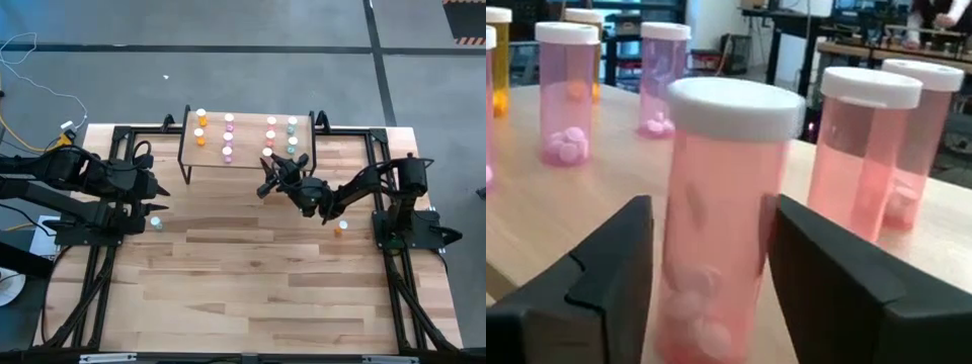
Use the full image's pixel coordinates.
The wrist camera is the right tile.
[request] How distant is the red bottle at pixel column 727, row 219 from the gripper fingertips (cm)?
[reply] 2.2 centimetres, roughly.
